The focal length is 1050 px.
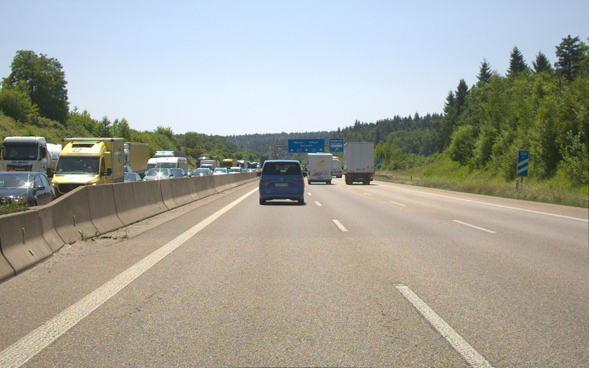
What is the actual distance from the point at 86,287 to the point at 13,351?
4.45 metres

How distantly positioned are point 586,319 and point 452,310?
1.40 m

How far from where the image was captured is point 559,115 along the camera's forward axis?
6608 cm

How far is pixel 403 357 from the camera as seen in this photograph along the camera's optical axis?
8.37 m

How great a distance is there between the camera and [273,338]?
9.27 meters

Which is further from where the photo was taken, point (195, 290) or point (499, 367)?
point (195, 290)

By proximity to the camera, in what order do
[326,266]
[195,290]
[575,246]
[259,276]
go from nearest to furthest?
[195,290]
[259,276]
[326,266]
[575,246]

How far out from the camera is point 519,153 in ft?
245

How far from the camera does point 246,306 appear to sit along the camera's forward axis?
11332 mm

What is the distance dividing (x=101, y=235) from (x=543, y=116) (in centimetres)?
5480

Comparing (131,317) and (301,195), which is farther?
(301,195)

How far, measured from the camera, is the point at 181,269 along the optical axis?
15.5 meters

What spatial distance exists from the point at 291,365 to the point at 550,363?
2.02 metres

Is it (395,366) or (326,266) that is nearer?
(395,366)

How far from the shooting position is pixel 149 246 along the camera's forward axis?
1985 cm

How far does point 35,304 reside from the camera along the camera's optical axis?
455 inches

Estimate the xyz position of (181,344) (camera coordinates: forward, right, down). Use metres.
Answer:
(8.90, -0.94, 1.39)

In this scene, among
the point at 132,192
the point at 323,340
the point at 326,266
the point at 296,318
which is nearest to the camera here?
the point at 323,340

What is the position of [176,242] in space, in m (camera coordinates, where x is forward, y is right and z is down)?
(20.74, -2.29, 1.21)

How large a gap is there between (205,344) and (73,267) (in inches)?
281

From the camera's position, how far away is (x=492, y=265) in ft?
53.2

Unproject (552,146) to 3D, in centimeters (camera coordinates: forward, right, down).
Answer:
(6582, 1624, -210)

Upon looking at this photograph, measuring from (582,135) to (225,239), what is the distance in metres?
39.1
